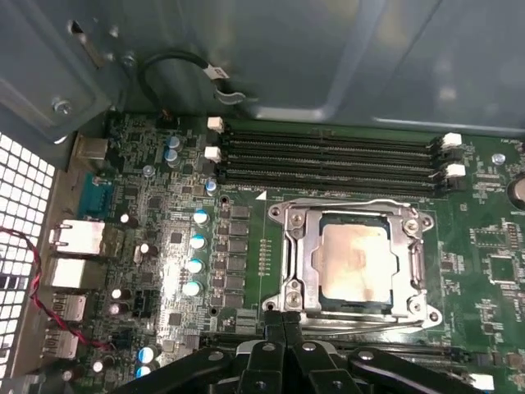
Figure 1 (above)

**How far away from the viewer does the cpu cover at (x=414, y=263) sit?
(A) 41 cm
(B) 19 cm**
B

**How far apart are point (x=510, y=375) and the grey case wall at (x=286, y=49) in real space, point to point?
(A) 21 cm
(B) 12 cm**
A

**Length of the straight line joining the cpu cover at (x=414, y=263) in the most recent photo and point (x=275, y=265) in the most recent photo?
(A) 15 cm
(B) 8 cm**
B

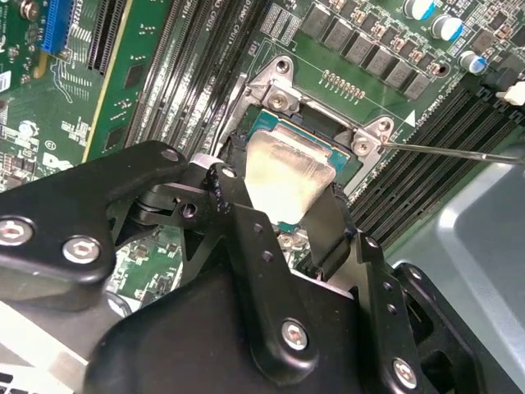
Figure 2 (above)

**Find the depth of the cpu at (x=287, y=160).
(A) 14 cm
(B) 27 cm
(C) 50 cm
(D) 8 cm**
A

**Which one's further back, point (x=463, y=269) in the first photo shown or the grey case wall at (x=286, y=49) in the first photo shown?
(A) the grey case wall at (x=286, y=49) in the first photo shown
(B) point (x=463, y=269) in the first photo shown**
B

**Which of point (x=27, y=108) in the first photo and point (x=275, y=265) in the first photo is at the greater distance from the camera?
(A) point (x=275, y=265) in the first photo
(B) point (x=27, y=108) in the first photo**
A

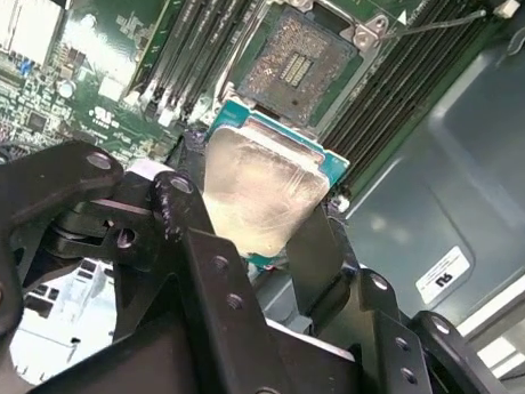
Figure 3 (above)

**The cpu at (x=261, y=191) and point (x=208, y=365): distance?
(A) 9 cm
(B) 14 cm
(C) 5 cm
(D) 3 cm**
A

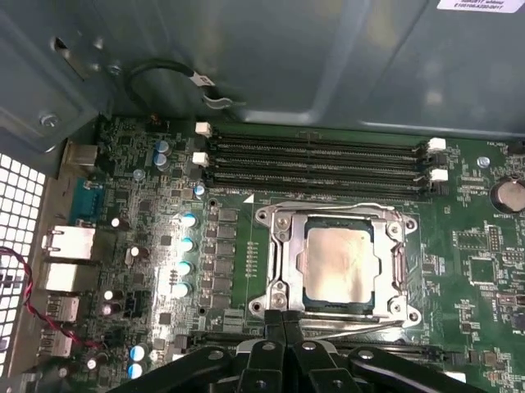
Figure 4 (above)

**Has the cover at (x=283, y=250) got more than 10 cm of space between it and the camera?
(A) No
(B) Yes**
B

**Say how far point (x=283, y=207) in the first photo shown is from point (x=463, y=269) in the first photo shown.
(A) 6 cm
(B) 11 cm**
B

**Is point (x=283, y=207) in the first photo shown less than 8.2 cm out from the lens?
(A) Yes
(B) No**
B

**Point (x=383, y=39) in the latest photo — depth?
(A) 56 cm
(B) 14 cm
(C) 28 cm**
B

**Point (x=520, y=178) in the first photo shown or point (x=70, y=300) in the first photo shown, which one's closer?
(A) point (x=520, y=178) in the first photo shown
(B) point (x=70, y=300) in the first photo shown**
B

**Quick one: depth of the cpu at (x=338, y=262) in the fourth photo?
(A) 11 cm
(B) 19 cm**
B

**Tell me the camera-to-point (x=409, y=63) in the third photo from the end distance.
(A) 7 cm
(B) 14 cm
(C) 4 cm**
B

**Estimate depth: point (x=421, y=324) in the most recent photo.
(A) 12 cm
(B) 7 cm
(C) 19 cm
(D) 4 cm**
C

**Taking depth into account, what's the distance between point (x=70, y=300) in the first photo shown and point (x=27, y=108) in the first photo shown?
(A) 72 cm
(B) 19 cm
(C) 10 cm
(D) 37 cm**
C

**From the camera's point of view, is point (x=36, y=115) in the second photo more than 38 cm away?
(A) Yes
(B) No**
B

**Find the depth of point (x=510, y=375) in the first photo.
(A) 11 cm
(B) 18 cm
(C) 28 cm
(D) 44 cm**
B

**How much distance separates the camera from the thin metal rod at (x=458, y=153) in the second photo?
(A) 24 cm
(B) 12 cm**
B

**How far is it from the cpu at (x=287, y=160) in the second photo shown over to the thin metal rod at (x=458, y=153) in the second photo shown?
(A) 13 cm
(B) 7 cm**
B

